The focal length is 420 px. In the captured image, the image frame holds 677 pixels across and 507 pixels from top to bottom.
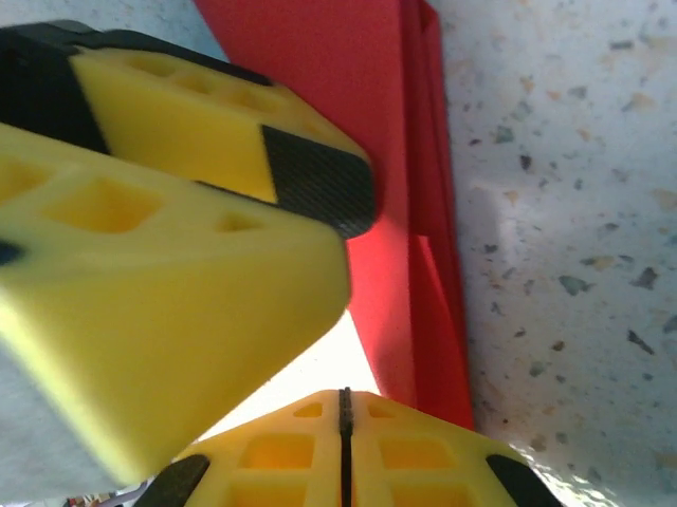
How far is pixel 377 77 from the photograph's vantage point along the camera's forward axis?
0.241 ft

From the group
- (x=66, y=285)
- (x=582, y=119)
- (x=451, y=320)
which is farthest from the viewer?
(x=451, y=320)

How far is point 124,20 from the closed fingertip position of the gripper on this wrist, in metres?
0.172

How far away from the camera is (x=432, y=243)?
7.7 centimetres

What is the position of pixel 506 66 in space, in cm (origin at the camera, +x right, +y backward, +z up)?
(2.6, -6.4, 3.0)

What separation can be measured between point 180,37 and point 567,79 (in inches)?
4.87

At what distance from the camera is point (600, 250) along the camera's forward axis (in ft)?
0.203

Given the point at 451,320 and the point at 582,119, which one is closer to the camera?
the point at 582,119

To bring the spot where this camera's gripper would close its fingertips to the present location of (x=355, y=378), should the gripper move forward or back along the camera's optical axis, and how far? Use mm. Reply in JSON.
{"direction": "forward", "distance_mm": 25}

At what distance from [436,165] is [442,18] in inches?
0.96

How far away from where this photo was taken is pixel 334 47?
0.258 feet

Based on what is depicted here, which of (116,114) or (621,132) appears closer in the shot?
(621,132)

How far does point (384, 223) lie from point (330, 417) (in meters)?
0.038

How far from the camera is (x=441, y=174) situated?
0.074 metres

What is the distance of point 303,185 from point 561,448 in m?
0.069

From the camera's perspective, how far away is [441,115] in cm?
7.2

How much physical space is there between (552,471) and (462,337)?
3.0 centimetres

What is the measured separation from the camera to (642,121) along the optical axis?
0.176 feet

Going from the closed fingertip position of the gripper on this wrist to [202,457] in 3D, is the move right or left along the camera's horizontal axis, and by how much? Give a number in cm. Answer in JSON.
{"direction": "left", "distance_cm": 2.2}

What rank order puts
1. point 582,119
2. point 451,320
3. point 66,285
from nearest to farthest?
point 66,285 → point 582,119 → point 451,320

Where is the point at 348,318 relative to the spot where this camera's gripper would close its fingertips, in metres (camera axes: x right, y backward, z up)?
(0.001, -0.019, 0.018)

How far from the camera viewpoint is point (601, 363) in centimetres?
6.6

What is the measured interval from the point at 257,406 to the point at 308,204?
124 mm

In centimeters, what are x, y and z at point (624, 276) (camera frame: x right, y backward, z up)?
(4.2, -6.0, -0.3)

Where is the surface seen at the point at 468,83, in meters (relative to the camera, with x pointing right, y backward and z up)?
(0.022, -0.069, 0.029)

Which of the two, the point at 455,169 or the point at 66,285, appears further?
the point at 455,169

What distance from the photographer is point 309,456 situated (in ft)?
0.229
